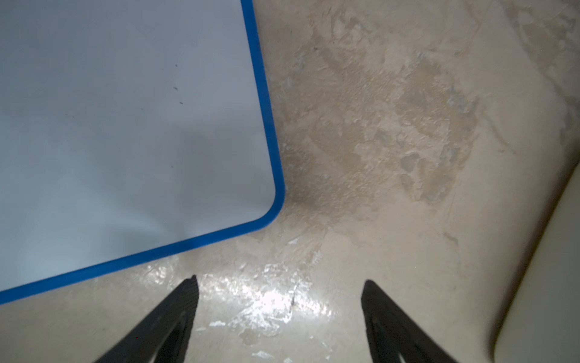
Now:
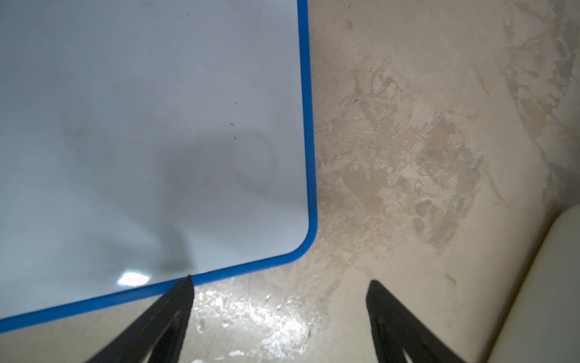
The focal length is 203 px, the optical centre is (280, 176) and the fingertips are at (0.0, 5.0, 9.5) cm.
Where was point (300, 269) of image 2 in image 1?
[274, 237]
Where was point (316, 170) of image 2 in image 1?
[277, 131]
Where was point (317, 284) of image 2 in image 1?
[295, 251]
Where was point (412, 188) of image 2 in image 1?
[394, 142]
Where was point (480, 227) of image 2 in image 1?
[481, 179]
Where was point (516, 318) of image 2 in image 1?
[534, 277]
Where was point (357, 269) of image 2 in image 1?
[338, 233]
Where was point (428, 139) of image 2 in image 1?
[408, 85]
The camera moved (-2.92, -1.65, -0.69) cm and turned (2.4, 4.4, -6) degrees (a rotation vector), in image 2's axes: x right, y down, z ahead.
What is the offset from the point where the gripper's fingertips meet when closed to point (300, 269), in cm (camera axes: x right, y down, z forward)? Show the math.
In image 1: (274, 237)
Lens distortion: small
Without the rotation = (274, 237) rotated by (-2.4, -4.4, 6) degrees = (251, 245)
Shift in x = 251 - 300 = -49 px
Pixels from centre = 251 - 280 = -29 px
Depth = (focal length · move right - pixels from centre · move ahead) / shift = (203 · (-2.92) - (-29) · (-0.69)) / (-49) = (-592.76 - 20.01) / (-49) = -612.77 / (-49) = 12.5 cm
Right of the camera ≈ 1.2 cm
Down from the camera ≈ 5.4 cm
Offset = (right, down, depth) - fingertips = (1.2, 5.4, 12.5) - (0.0, 5.0, 9.5) = (1.2, 0.4, 3.0) cm
If I closed now, would that point be between the fingertips? no
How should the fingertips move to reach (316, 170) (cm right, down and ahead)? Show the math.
In image 1: (277, 131)
Lens distortion: small
Without the rotation = (277, 131) rotated by (-2.4, -4.4, 6) degrees = (266, 139)
Shift in x = 266 - 316 = -50 px
Pixels from centre = 266 - 280 = -14 px
Depth = (focal length · move right - pixels from centre · move ahead) / shift = (203 · (-2.92) - (-14) · (-0.69)) / (-50) = (-592.76 - 9.66) / (-50) = -602.42 / (-50) = 12.0 cm
Right of the camera = (x - centre x) · depth / focal length = (316 - 280) · 12.0 / 203 = 2.1 cm
Down from the camera = (y - centre y) · depth / focal length = (170 - 176) · 12.0 / 203 = -0.4 cm
Offset = (right, down, depth) - fingertips = (2.1, -0.4, 12.0) - (0.0, 5.0, 9.5) = (2.1, -5.4, 2.5) cm
If I closed now, would that point be between the fingertips? no
